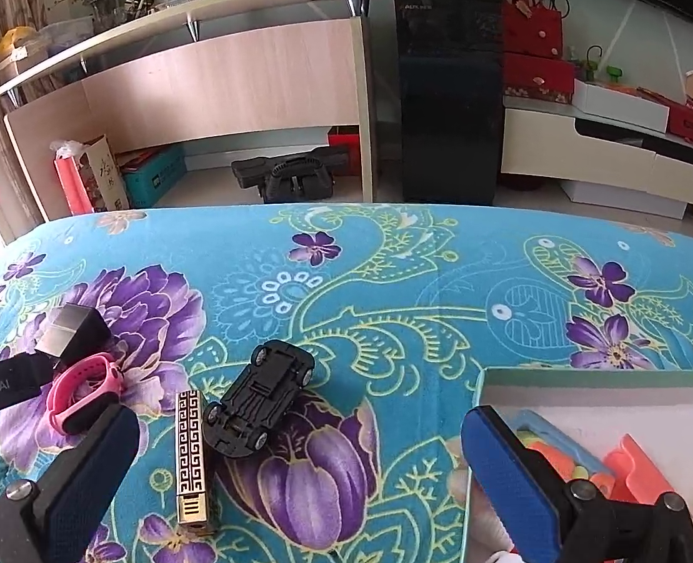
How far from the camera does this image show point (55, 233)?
39.8 cm

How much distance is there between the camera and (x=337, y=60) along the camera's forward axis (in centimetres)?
116.0

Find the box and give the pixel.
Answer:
[631,378]

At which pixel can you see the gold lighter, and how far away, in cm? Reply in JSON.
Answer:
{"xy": [194, 463], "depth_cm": 16.2}

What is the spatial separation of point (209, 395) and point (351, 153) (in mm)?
1282

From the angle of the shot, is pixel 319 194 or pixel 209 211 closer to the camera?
pixel 209 211

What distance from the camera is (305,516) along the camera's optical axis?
0.522 ft

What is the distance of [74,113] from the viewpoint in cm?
118.2

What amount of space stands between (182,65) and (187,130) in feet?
0.930

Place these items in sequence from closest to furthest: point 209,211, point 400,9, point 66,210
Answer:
point 209,211
point 400,9
point 66,210

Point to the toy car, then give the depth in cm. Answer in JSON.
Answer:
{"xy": [259, 400], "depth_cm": 18.9}

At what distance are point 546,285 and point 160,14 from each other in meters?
0.980

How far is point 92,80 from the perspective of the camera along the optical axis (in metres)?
1.201

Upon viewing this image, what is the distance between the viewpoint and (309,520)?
157 millimetres

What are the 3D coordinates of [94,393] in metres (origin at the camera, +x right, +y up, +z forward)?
(-0.157, -0.070, 0.195)

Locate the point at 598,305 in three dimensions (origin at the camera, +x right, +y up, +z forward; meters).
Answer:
(0.198, -0.016, 0.251)

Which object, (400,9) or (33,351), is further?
(400,9)

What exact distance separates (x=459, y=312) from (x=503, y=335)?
0.035 meters

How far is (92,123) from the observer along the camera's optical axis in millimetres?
1293

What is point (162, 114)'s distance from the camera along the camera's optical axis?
131.6 centimetres
